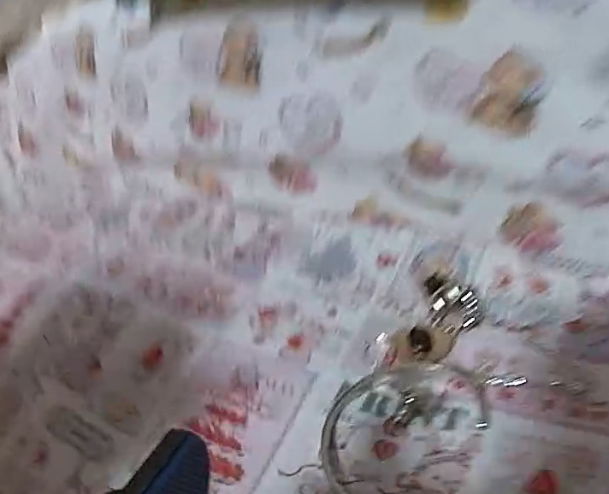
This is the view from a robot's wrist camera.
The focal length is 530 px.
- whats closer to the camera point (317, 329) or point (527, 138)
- Point (527, 138) is in front.
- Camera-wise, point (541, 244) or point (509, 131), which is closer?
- Point (509, 131), by the look of it.
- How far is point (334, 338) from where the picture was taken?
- 8.8 in or so.
